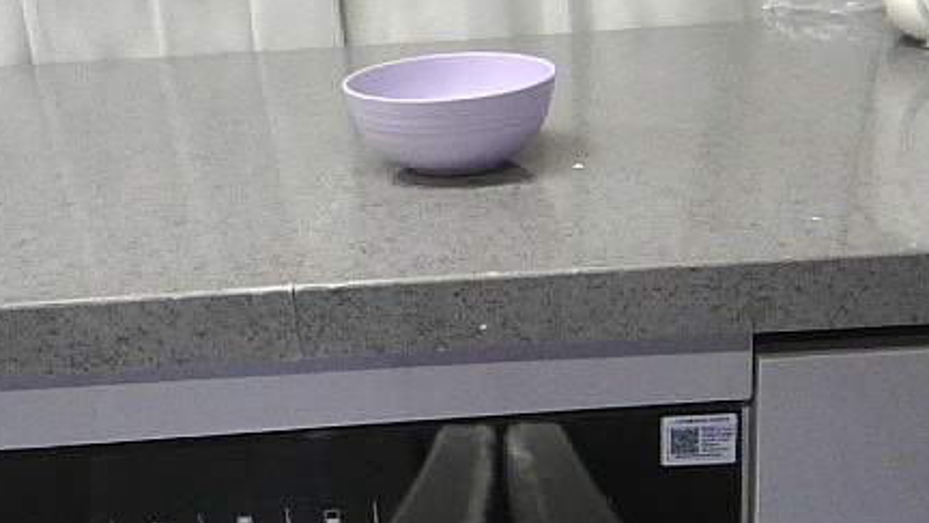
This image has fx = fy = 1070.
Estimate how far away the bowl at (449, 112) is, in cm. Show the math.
Actual size ≈ 11.8 cm
Opposite edges: (351, 112), (547, 112)
Size in pixels = 547 − 351 = 196 px
Distance = focal length × actual size ÷ size in pixels = 1070 × 11.8 ÷ 196 = 64.4 cm
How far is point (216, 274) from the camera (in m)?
0.541
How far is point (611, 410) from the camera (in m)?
0.565
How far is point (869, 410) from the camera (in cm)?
55.8
